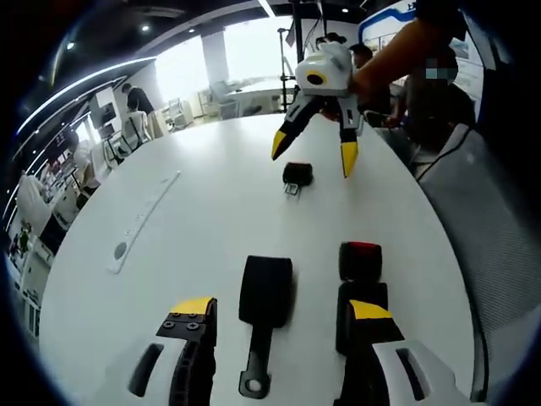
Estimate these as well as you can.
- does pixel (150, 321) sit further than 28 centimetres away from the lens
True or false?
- False
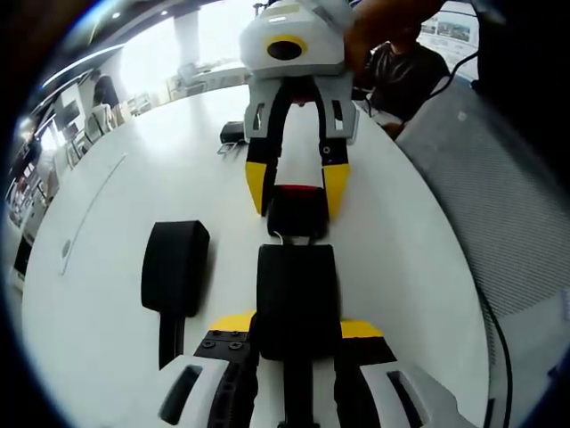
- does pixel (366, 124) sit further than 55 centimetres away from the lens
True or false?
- False
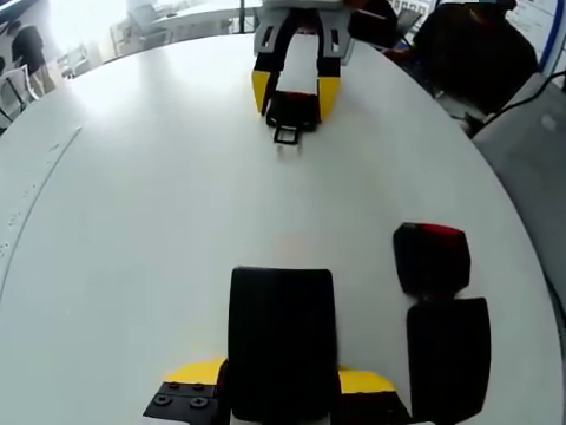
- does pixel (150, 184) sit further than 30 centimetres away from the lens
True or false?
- False
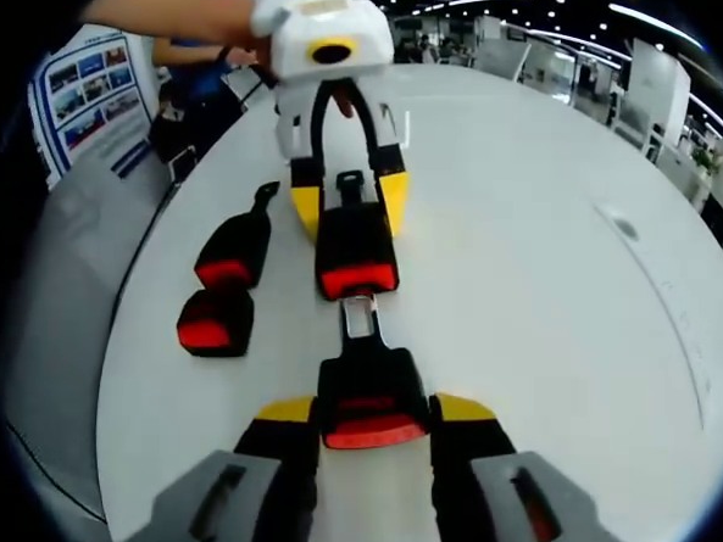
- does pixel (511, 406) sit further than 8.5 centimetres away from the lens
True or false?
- True
